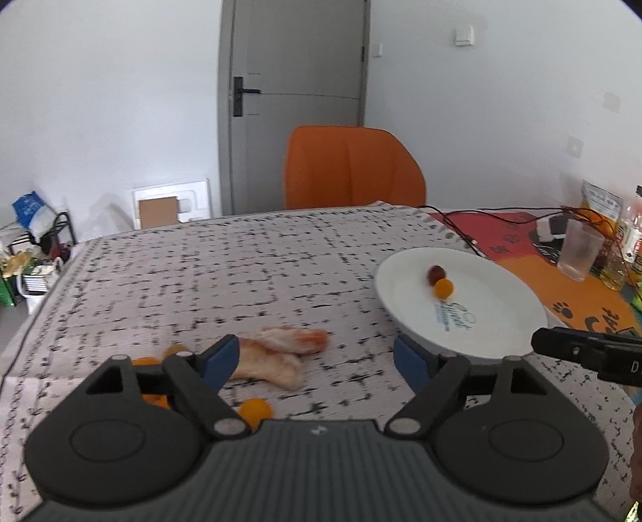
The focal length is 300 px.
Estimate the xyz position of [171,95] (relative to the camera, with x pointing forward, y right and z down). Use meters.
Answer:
(1.269, -0.795, -0.929)

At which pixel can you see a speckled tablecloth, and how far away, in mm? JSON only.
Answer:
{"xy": [241, 273], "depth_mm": 362}

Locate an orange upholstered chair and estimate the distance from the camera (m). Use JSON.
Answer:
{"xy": [353, 167], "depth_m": 0.868}

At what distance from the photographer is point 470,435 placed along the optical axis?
52 mm

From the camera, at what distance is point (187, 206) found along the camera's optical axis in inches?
62.54

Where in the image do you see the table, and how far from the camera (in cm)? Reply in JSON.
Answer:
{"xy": [201, 273], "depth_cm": 36.3}

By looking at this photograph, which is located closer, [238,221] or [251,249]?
[251,249]

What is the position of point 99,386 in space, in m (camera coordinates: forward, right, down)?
(0.069, -0.068, 0.037)

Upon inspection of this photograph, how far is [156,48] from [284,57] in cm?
72.9

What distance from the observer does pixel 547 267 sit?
17.86 inches

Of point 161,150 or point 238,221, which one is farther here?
point 161,150

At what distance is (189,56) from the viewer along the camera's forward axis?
1191 mm

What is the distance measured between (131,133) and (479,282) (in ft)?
5.673

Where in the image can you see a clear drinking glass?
[578,253]

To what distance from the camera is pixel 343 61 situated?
4.822 ft

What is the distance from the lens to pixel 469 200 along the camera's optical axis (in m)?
1.053

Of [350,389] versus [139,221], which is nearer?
[350,389]

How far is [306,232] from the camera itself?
48.2 centimetres

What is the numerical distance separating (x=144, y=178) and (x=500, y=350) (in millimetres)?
1773

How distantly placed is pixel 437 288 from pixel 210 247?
32.0 centimetres

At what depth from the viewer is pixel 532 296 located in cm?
29.0
